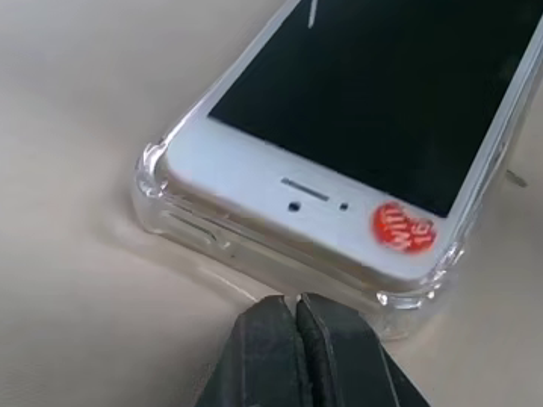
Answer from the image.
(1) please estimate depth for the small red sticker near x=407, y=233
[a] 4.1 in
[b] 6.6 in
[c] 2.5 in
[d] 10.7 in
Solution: a
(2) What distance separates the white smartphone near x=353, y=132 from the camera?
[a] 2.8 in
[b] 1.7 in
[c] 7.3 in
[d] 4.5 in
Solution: d
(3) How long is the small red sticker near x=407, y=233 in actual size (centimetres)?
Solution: 1.1 cm
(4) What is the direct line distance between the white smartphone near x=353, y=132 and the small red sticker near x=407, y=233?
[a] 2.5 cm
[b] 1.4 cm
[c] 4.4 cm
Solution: a
